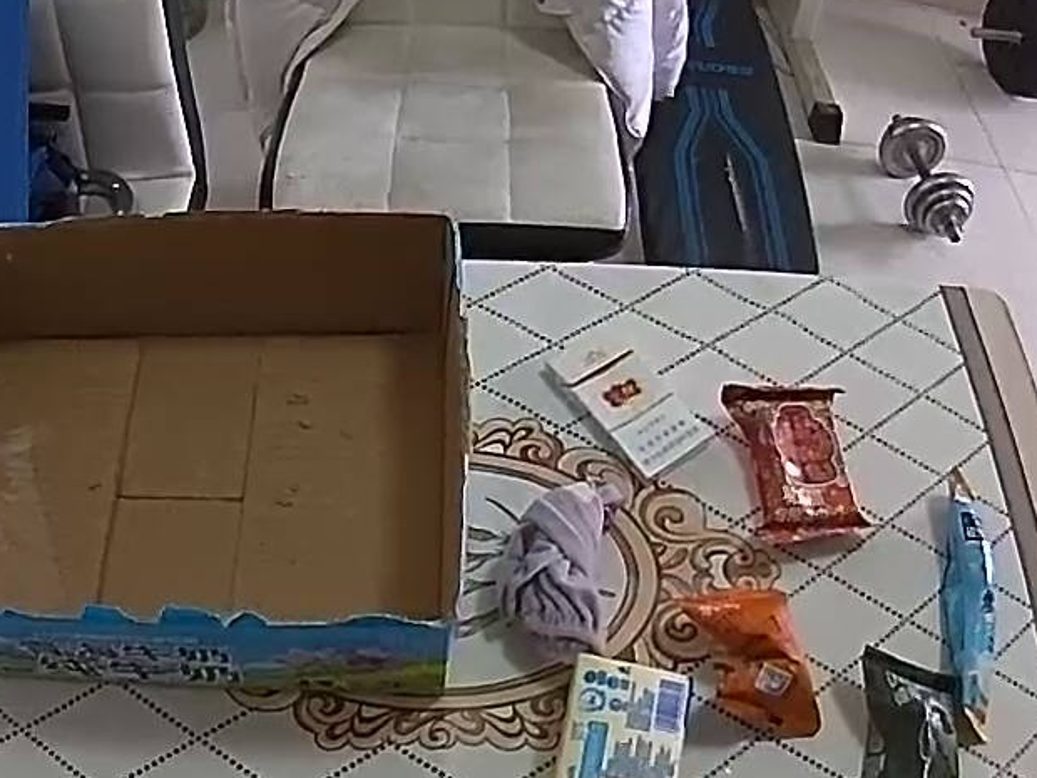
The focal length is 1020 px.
Input: I'd like to know the width of the lilac towel at <551, 559>. Use cm. Number only.
Output: 5.5
Input: Please estimate the real-world length of the lilac towel at <551, 559>, taking its longest visible dimension. Use cm. Number only.
Output: 8.5
Input: The green snack bag at <904, 703> is how far from the cardboard box at <132, 445> (cm)? Number only.
Output: 47.0
Input: Which is nearer in depth, the green snack bag at <904, 703> or the cardboard box at <132, 445>?
Output: green snack bag
